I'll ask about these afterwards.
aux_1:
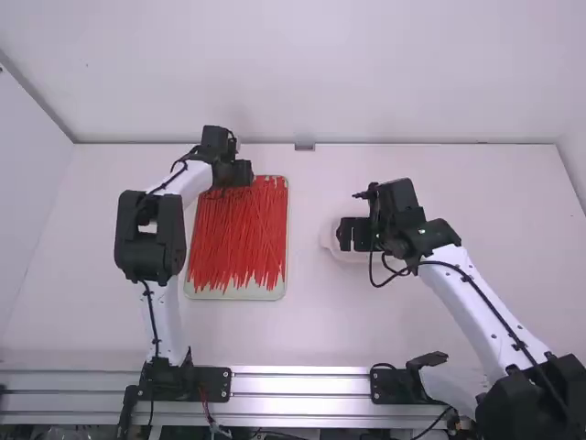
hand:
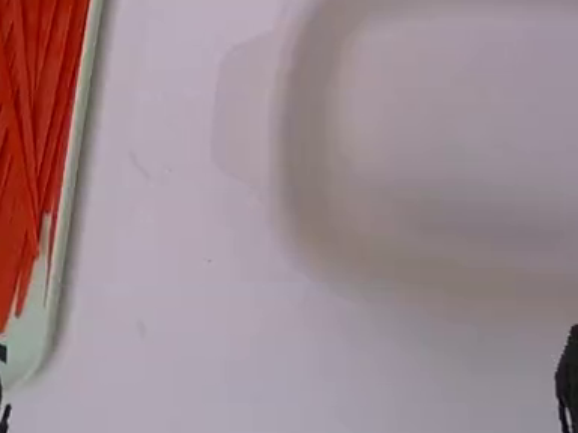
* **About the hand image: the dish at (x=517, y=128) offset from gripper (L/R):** right: 0.100m
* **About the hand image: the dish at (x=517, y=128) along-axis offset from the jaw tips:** 0.160m
